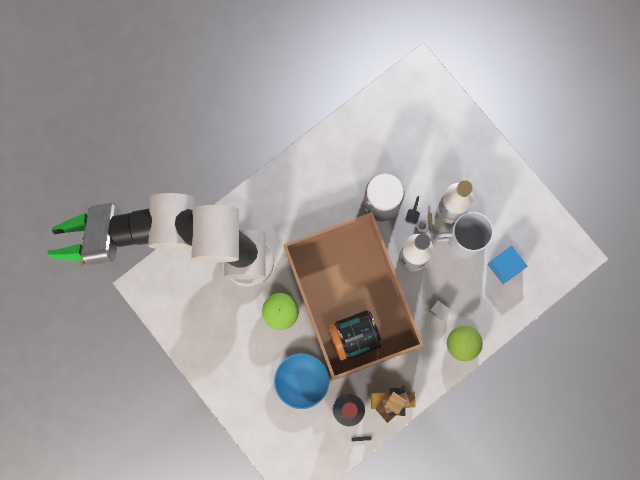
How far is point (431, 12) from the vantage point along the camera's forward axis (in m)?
3.195

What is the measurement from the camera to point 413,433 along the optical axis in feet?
9.800

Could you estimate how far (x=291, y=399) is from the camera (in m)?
2.130

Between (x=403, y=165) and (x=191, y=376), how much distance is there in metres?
0.650

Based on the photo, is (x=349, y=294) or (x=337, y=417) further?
(x=349, y=294)

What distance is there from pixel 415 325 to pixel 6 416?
4.890 ft

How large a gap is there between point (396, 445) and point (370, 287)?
37.66 inches

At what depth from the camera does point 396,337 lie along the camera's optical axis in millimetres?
2160

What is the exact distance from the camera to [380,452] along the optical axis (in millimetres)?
2979

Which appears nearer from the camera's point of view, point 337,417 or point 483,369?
point 337,417

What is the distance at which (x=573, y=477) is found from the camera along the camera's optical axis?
2.965 m

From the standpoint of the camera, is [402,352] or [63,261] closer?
[402,352]

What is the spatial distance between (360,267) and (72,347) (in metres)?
1.216

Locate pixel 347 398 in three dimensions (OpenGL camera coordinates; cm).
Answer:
(5.4, -31.2, -198.9)

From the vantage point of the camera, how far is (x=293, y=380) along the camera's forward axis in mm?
2146

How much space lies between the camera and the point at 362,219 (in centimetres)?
214.2

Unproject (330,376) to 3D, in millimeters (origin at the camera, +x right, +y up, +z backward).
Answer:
(22, -291, -2151)
